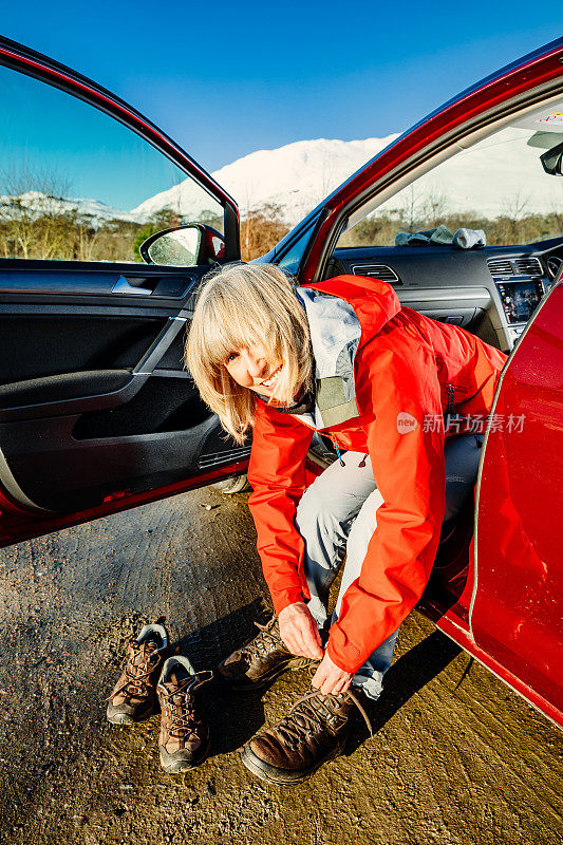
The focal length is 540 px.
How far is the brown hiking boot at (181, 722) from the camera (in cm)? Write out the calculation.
Endpoints: (185, 656), (178, 773)
Real size ≈ 32.1 cm
Apparent size = √((185 − 178)² + (773 − 656)²) = 117 px
Distance = focal length × real size ÷ apparent size = 540 × 32.1 ÷ 117 = 148.2 cm
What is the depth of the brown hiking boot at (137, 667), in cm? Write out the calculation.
Endpoints: (151, 623), (125, 724)
Real size ≈ 30.7 cm
Apparent size = √((151 − 125)² + (724 − 623)²) = 104 px
Distance = focal length × real size ÷ apparent size = 540 × 30.7 ÷ 104 = 159.4 cm
